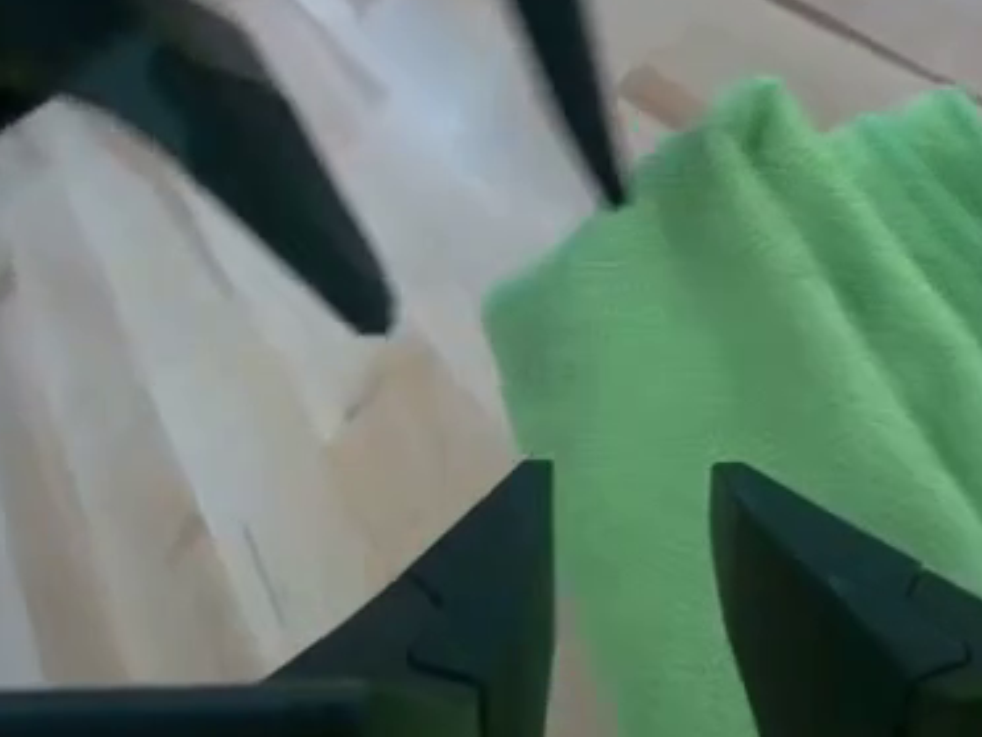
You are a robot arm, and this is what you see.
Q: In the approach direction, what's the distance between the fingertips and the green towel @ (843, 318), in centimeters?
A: 7.7 cm more.
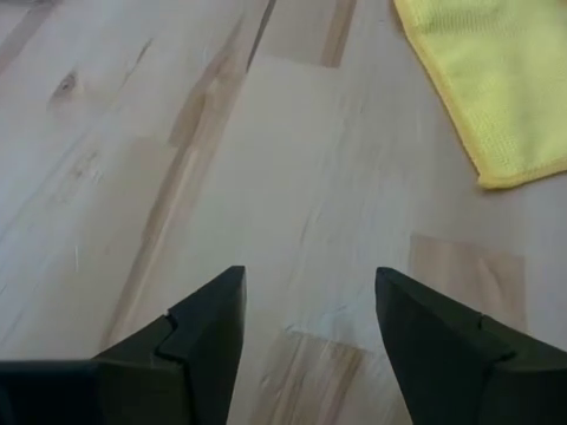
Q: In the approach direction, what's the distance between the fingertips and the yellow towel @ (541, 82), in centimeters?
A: 9.6 cm more.
